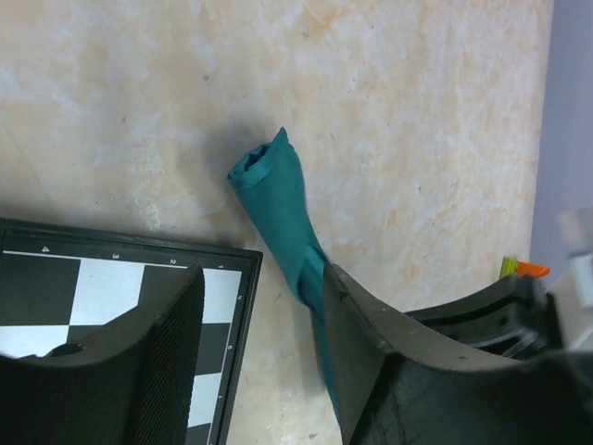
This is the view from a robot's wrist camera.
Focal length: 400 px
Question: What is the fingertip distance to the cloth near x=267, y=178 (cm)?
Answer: 12.3 cm

